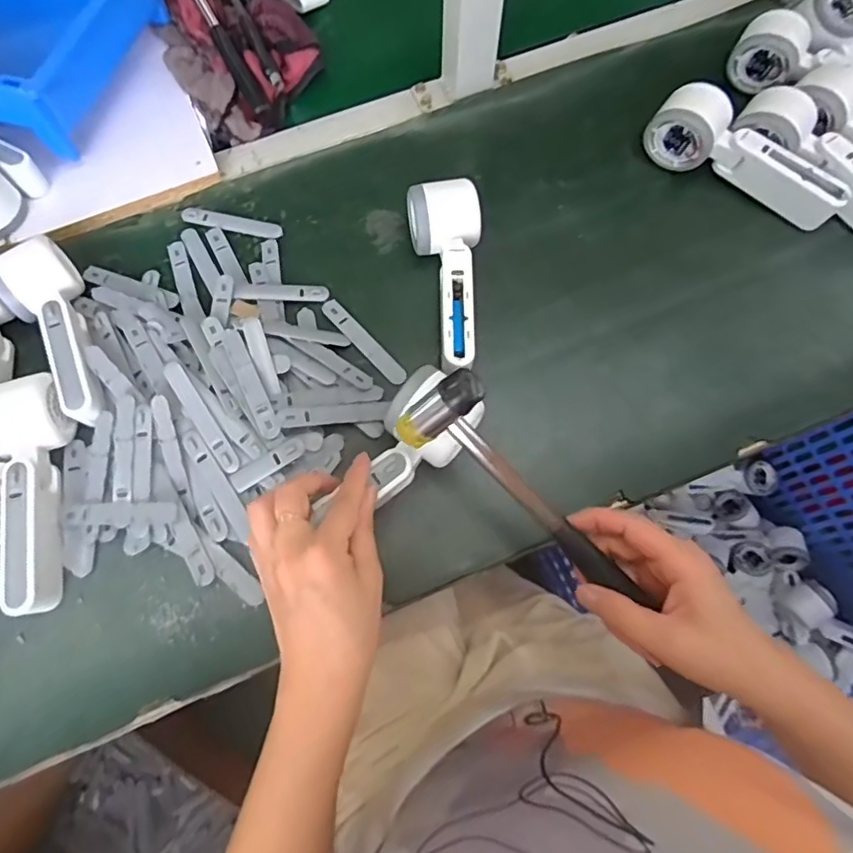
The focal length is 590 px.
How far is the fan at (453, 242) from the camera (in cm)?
47.3
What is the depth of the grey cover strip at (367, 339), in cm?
48.1
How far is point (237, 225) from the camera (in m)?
0.533
